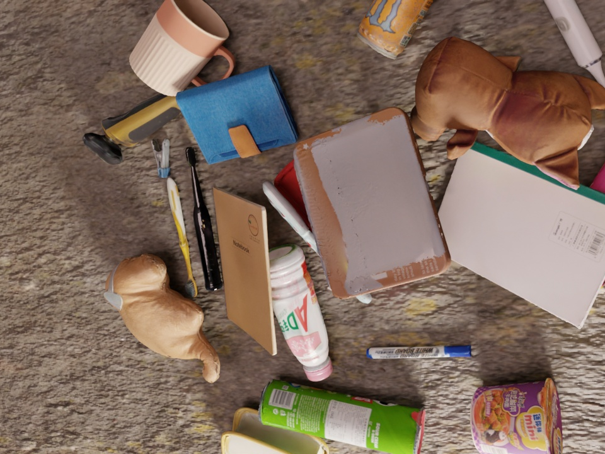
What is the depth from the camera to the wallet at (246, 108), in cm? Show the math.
Edge pixels: (191, 131), (287, 102)
Actual span parallel to the image plane: about 12.9 cm
Span in pixels = sqrt((287 - 191)^2 + (131 - 102)^2) = 100 px
Focal length: about 580 px
Distance = focal length * actual span / span in pixels = 580 * 12.9 / 100 = 74.8 cm
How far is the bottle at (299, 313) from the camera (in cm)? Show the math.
Edge pixels: (278, 246), (318, 381)
Actual span parallel to the image plane: about 19.8 cm
Span in pixels = sqrt((318 - 278)^2 + (381 - 246)^2) = 141 px
Distance = focal length * actual span / span in pixels = 580 * 19.8 / 141 = 81.4 cm
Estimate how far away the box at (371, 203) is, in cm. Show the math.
Edge pixels: (344, 124), (394, 286)
Actual span parallel to the image plane: about 18.5 cm
Span in pixels = sqrt((394 - 344)^2 + (286 - 124)^2) = 170 px
Distance = focal length * actual span / span in pixels = 580 * 18.5 / 170 = 63.1 cm
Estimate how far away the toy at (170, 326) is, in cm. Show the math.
Edge pixels: (119, 263), (215, 381)
Actual span parallel to the image plane: about 23.2 cm
Span in pixels = sqrt((215 - 119)^2 + (381 - 263)^2) = 152 px
Distance = focal length * actual span / span in pixels = 580 * 23.2 / 152 = 88.5 cm
